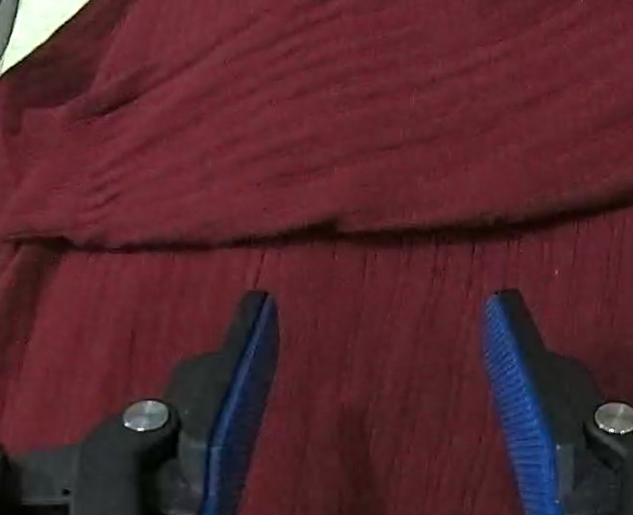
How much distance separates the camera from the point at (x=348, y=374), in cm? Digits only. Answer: 17.6
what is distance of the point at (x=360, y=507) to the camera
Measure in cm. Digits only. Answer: 15.9
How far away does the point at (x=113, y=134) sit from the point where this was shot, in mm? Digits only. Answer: 301
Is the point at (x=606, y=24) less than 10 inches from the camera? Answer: Yes
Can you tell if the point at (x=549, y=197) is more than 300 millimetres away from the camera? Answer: No
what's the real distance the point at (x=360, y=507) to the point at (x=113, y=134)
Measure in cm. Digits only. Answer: 22.9
